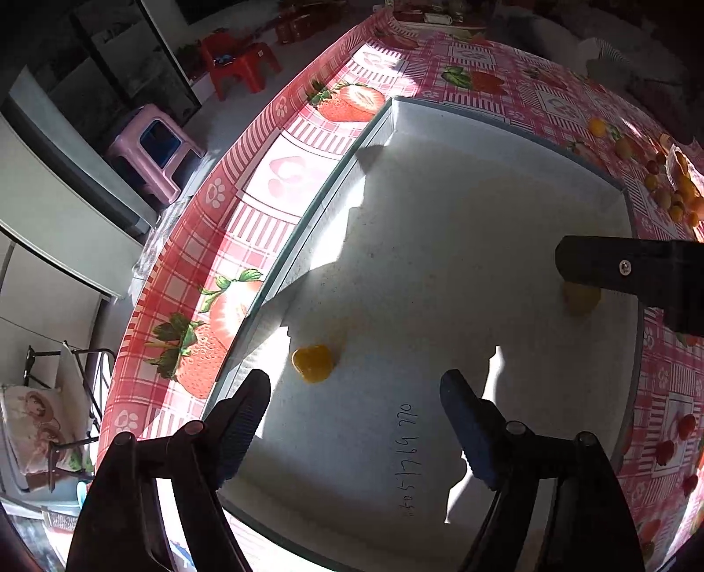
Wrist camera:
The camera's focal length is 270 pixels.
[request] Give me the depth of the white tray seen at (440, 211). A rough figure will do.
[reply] That's 0.16 meters.
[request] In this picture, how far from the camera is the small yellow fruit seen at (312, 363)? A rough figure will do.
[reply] Estimated at 0.13 meters.
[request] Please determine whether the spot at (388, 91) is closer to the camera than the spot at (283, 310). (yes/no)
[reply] no
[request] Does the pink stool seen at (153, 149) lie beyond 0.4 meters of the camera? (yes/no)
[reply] yes
